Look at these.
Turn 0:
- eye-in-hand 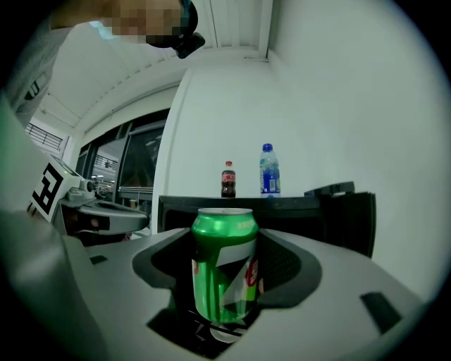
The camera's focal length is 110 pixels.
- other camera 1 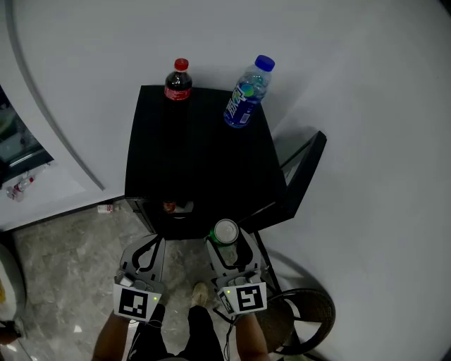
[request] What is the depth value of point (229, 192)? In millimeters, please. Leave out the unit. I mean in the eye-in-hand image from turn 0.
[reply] 408
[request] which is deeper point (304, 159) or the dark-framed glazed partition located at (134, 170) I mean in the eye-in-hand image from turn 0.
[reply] dark-framed glazed partition located at (134, 170)
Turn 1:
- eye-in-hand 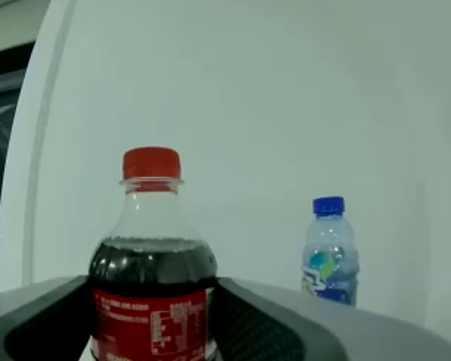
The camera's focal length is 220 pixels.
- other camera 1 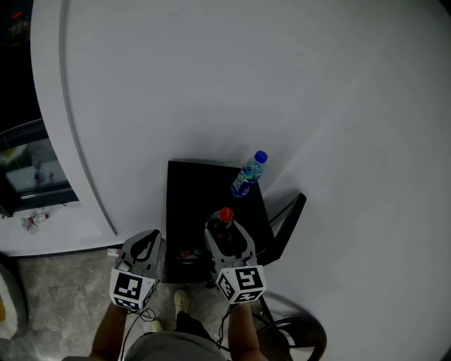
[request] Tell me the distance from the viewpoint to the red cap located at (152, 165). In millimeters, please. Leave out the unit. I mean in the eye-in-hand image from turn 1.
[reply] 92
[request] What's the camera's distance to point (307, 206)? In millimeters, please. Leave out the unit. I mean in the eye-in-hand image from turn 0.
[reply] 135
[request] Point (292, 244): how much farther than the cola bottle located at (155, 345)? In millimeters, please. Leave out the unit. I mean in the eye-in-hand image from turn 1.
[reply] 421
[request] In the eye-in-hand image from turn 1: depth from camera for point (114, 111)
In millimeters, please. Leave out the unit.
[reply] 491
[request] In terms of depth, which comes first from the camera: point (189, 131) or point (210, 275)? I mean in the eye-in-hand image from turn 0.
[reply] point (210, 275)
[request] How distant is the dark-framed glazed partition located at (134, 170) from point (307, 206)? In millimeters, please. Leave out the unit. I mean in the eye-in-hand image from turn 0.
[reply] 1489
